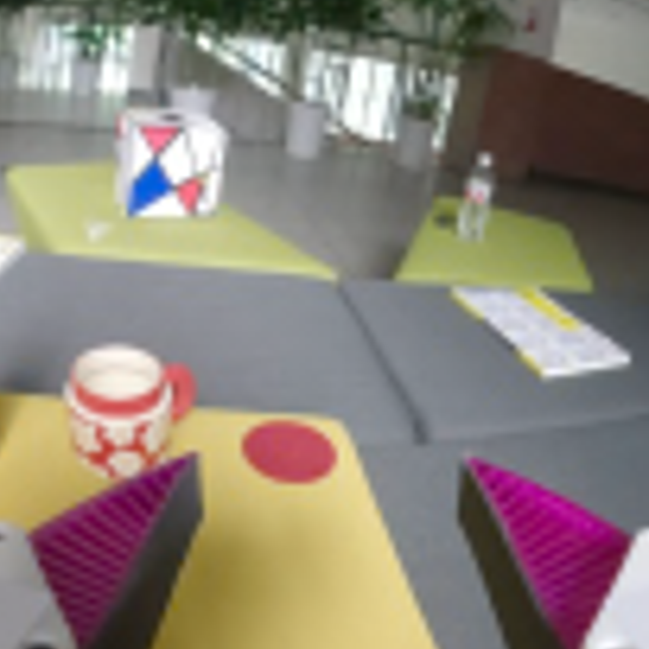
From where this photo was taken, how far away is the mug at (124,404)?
40.6 cm

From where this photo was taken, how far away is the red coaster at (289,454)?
52.0 cm

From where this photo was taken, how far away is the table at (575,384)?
82.1 cm

